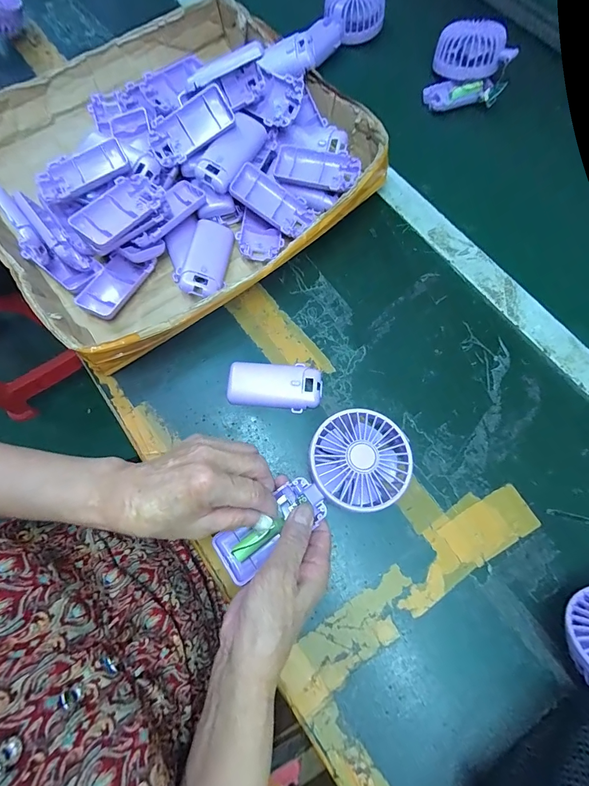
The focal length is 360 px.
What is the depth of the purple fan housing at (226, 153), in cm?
38.9
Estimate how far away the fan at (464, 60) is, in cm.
47.8
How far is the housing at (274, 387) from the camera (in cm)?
36.1
